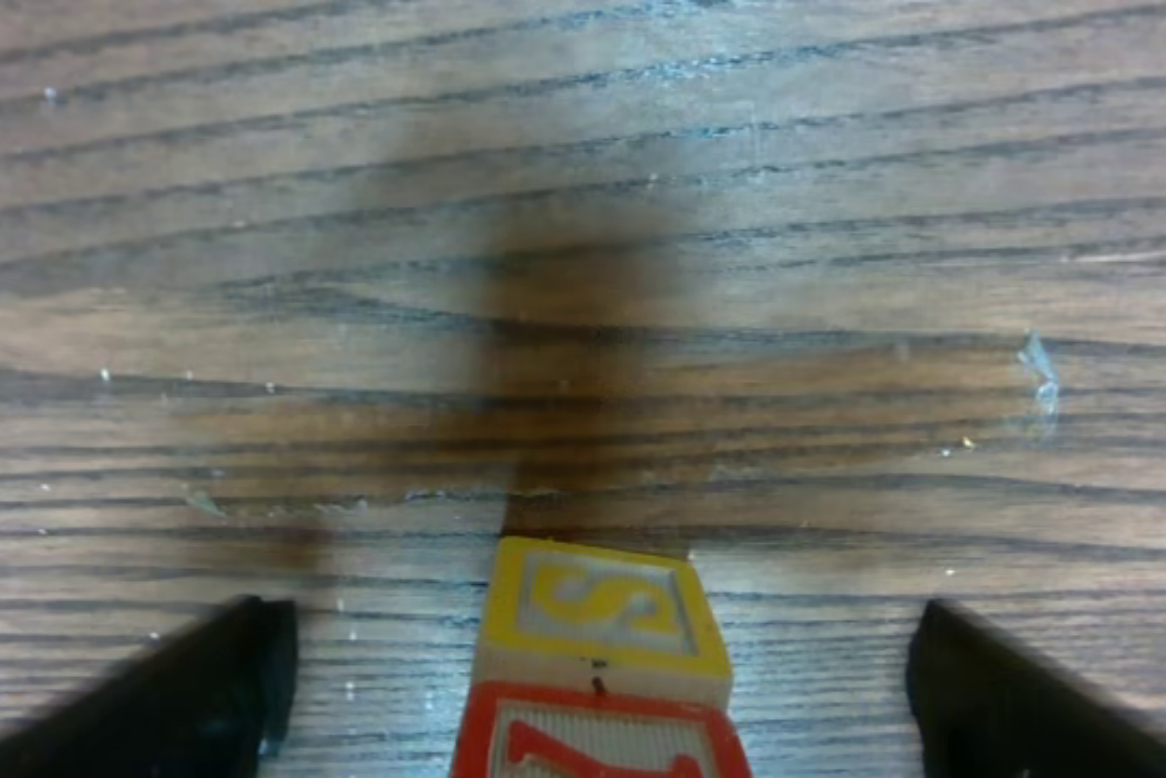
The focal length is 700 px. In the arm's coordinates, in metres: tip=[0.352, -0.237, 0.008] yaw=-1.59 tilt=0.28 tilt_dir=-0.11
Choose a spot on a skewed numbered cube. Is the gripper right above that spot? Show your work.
Skewed numbered cube: pixel (601, 625)
Where the gripper would land: (569, 639)
Error right in the picture: about 0.003 m
Error up in the picture: about 0.006 m
Picture right, in the arm's axes = (cos(yaw), sin(yaw)) = (cos(-1.59), sin(-1.59)) = (-0.019, -1.000)
Picture up, in the arm's axes = (-sin(yaw), cos(yaw)) = (1.000, -0.019)
Move = error right * picture right + error up * picture up = 0.003 * (-0.019, -1.000) + 0.006 * (1.000, -0.019) = (0.006, -0.003) m
Target = tip + move = (0.352, -0.237) + (0.006, -0.003) = (0.358, -0.240) m
Distance to move = sqrt(0.006^2 + (-0.003)^2) = 0.007 m
Lined up (within 0.02 m)? 0.007 < 0.02, so yes
